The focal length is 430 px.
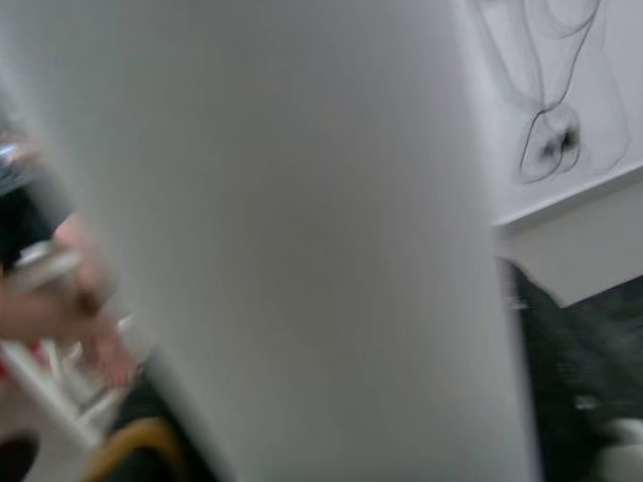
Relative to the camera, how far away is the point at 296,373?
59mm

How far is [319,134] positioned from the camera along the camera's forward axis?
0.044 meters

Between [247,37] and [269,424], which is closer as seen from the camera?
[247,37]

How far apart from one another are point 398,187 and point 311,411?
3.5cm

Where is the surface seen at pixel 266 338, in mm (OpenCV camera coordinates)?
(-7, 13, 57)

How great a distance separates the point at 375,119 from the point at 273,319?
0.091 feet

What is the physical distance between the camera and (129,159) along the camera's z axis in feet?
0.156

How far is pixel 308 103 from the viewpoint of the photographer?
4.3 cm

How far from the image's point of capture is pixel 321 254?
5.0cm

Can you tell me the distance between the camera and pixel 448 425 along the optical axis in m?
0.062

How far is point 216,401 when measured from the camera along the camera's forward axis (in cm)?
6.6

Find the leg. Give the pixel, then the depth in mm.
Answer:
(298, 243), 49 mm

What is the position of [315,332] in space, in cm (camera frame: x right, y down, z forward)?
(-0.1, 1.2, 5.5)

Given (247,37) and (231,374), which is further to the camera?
(231,374)

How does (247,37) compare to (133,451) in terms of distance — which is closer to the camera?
(247,37)

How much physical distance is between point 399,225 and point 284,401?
3.2cm

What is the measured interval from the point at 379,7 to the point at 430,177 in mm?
19

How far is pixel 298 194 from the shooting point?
47mm
